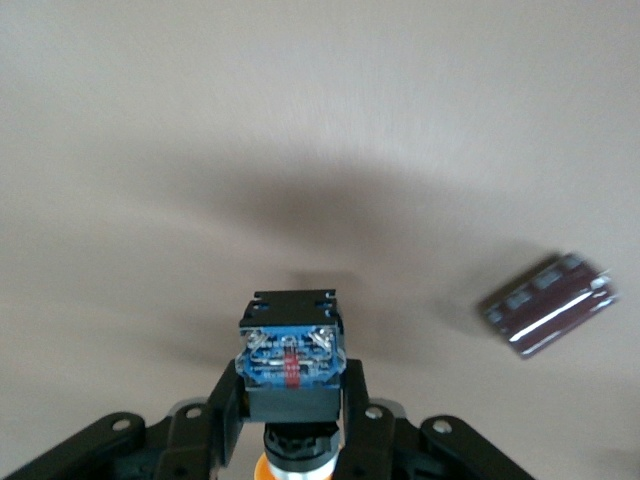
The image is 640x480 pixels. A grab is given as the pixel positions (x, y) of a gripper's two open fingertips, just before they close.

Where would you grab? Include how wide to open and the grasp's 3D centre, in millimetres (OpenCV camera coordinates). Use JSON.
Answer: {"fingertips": [[500, 249], [571, 349]], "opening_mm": 67, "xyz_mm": [110, 30, 197]}

